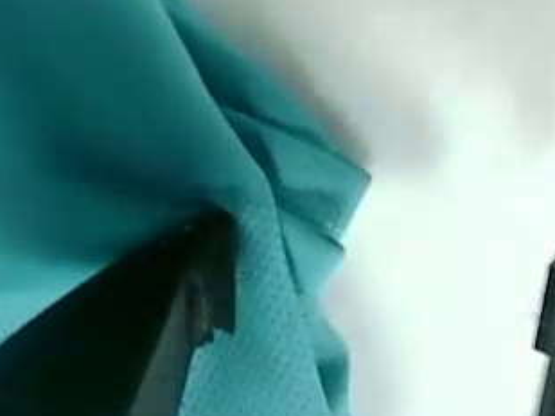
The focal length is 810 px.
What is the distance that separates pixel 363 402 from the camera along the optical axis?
0.154 m

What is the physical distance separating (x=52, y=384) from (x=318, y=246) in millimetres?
53

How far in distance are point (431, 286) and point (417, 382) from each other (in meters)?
0.021

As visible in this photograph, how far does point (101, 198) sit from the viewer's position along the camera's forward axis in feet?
0.426

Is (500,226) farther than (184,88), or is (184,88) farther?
(500,226)

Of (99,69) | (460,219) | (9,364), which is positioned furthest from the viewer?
(460,219)

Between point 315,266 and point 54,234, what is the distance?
4.3cm

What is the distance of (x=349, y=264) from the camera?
0.459 feet

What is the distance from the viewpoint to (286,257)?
134mm

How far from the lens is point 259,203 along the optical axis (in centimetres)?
12.9

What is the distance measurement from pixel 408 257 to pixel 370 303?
0.035 ft

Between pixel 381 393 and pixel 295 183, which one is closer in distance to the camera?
pixel 295 183

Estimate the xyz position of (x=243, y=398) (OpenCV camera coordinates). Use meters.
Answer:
(-0.006, 0.032, 0.141)

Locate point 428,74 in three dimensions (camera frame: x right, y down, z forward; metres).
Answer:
(0.024, -0.021, 0.127)

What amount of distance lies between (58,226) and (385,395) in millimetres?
67

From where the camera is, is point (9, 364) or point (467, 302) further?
point (467, 302)

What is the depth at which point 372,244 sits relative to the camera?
0.139 m

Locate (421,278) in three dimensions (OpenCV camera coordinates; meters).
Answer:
(0.025, 0.012, 0.144)

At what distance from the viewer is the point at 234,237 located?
0.131 m

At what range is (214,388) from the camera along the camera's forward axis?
0.141 meters

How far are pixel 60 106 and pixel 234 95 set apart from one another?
0.026m

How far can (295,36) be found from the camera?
4.73 inches

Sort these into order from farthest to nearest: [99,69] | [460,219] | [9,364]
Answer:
[460,219] → [99,69] → [9,364]
